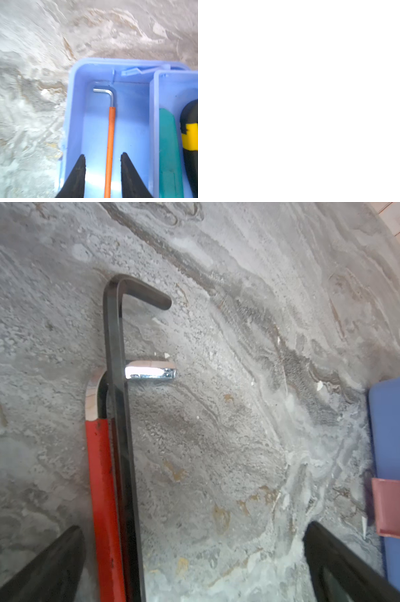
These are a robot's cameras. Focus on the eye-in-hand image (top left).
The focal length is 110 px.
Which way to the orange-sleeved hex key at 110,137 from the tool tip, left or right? That's right.
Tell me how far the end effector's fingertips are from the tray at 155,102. 6.9 centimetres, roughly.
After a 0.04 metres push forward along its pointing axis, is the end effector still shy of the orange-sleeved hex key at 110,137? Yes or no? yes
